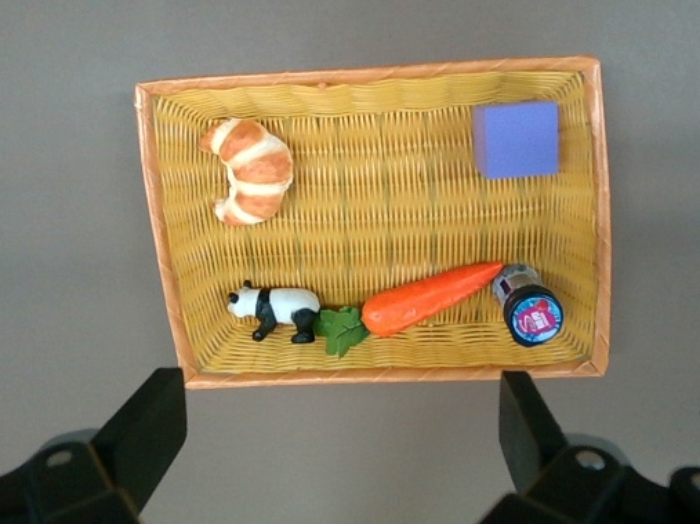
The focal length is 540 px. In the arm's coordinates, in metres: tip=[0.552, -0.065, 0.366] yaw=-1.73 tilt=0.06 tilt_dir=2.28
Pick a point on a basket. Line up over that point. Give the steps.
Basket: pixel (388, 207)
Where the gripper would land: (379, 214)
Offset right in the picture ≈ 0.009 m
Offset up in the picture ≈ 0.008 m
Picture right, in the arm's axes = (cos(yaw), sin(yaw)) = (cos(-1.73), sin(-1.73)) = (-0.159, -0.987)
Picture up, in the arm's axes = (-sin(yaw), cos(yaw)) = (0.987, -0.159)
Move = offset right * picture right + offset up * picture up = 0.009 * (-0.159, -0.987) + 0.008 * (0.987, -0.159) = (0.006, -0.010) m
Target = tip + move = (0.552, -0.065) + (0.006, -0.010) = (0.558, -0.075) m
Distance to move = sqrt(0.006^2 + (-0.010)^2) = 0.012 m
Lined up before moving (within 0.02 m)? 0.012 < 0.02, so yes
